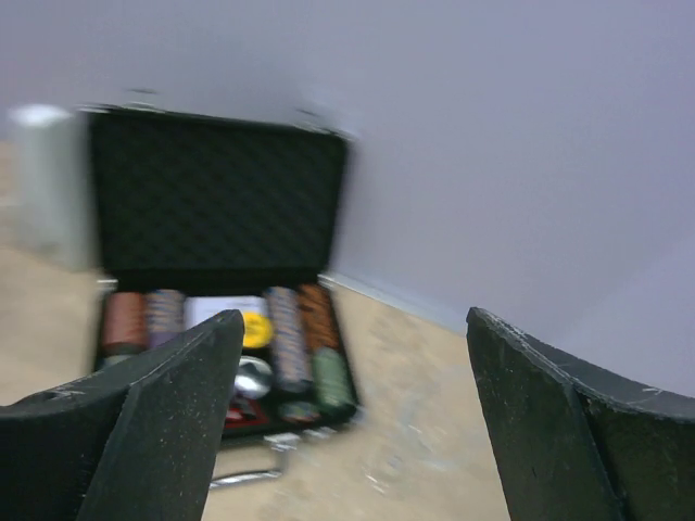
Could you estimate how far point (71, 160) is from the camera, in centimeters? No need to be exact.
Roughly 47 centimeters from the viewpoint.
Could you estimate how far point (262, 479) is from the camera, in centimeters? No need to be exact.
Roughly 46 centimeters from the viewpoint.
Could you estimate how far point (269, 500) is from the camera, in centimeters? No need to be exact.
Roughly 45 centimeters from the viewpoint.
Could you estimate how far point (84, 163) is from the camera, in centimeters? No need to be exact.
Roughly 45 centimeters from the viewpoint.
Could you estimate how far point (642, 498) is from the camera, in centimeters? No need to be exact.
Roughly 6 centimeters from the viewpoint.
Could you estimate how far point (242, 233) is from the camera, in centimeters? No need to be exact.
Roughly 56 centimeters from the viewpoint.
